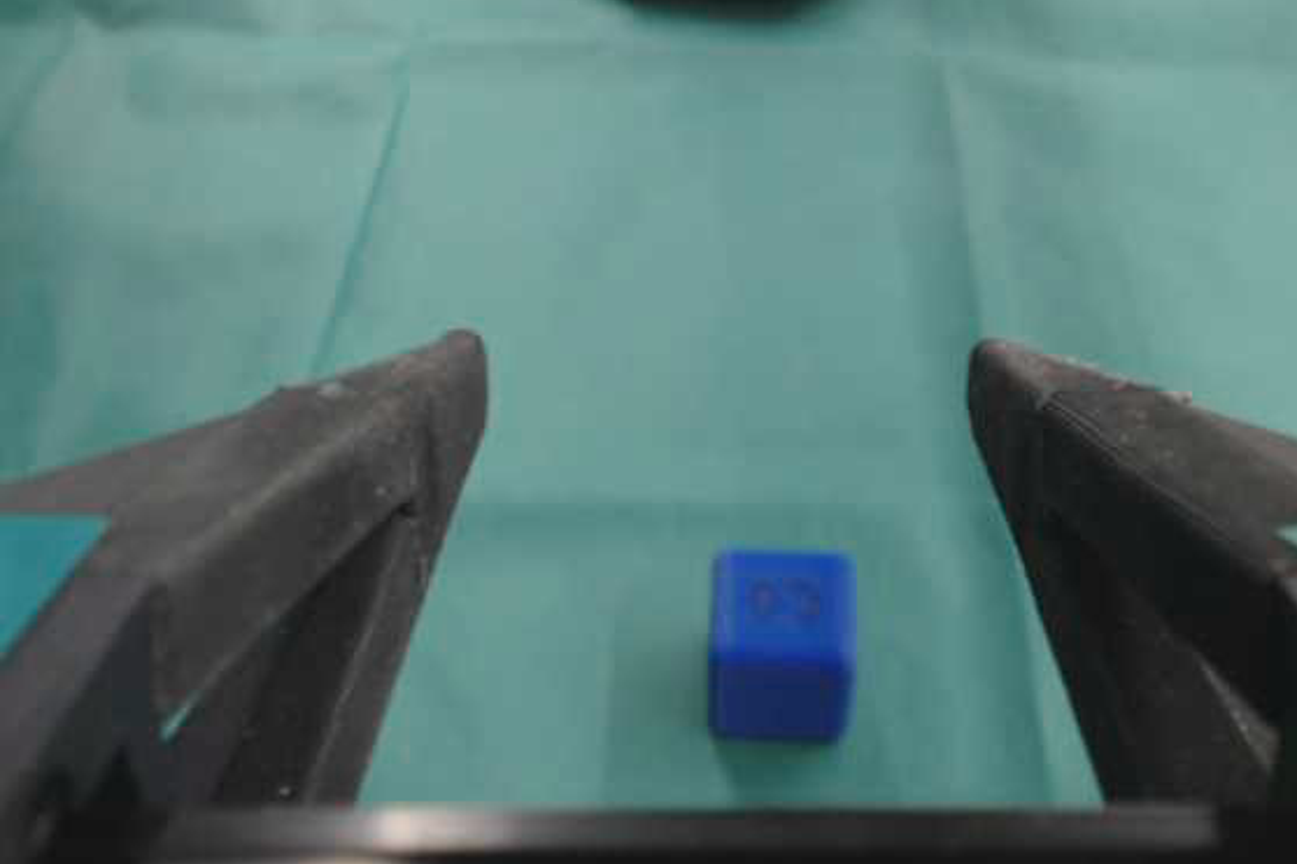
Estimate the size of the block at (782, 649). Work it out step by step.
True span ≈ 5.4 cm
Endpoints: (782, 550), (782, 741)
Span in pixels = 741 - 550 = 191 px
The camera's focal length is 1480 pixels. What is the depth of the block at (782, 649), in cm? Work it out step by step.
Distance from the camera = focal length × true span / span in pixels = 1480 × 5.4 / 191 = 41.8 cm
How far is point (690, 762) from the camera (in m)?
0.416
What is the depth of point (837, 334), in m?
0.543
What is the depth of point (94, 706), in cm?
8.8
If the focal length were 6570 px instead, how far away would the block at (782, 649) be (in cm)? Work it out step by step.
Distance from the camera = focal length × true span / span in pixels = 6570 × 5.4 / 191 = 185.7 cm
